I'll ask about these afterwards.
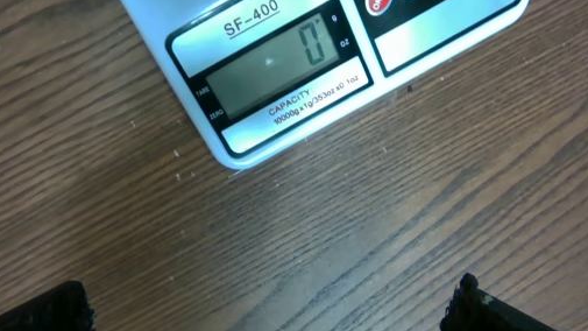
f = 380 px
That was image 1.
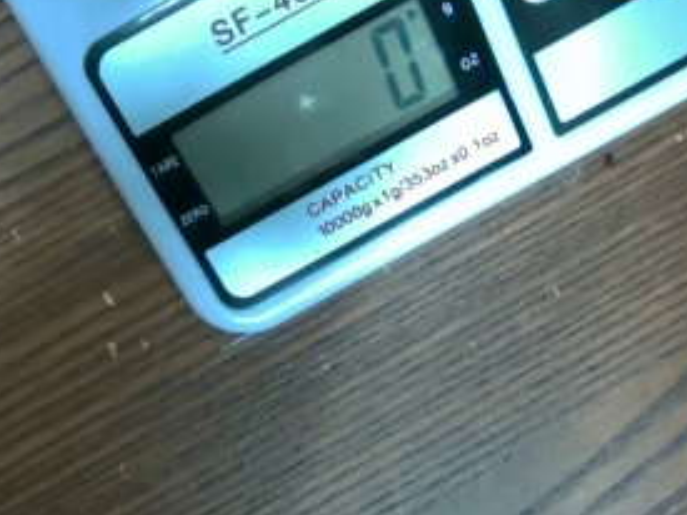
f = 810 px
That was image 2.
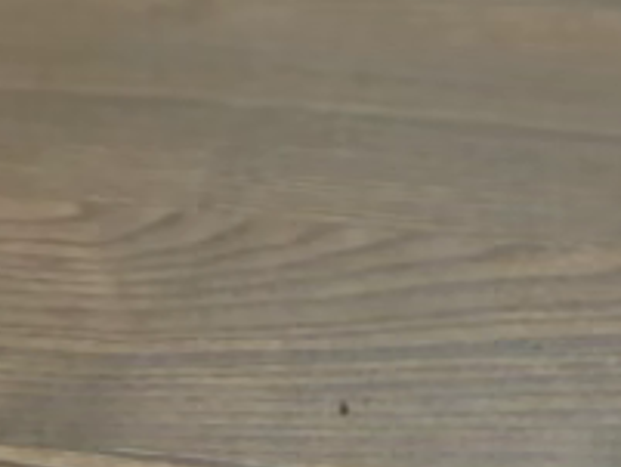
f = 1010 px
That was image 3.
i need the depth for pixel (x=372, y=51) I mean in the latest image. About 0.523 metres.
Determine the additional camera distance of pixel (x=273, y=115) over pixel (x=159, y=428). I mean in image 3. About 0.149 metres.
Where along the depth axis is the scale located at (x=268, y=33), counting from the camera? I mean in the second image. About 0.149 metres.
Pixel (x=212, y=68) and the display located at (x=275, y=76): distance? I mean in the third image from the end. About 0.025 metres.
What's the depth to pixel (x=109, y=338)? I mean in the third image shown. About 0.341 metres.
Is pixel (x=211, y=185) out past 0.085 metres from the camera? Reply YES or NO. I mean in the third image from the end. YES.
